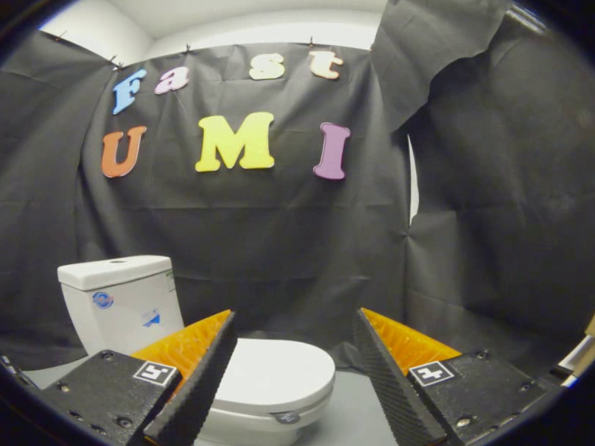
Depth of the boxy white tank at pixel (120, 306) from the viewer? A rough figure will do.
About 0.42 metres
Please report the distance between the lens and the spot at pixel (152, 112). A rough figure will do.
About 1.09 metres
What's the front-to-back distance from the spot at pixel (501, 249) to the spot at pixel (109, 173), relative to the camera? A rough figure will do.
About 0.63 metres
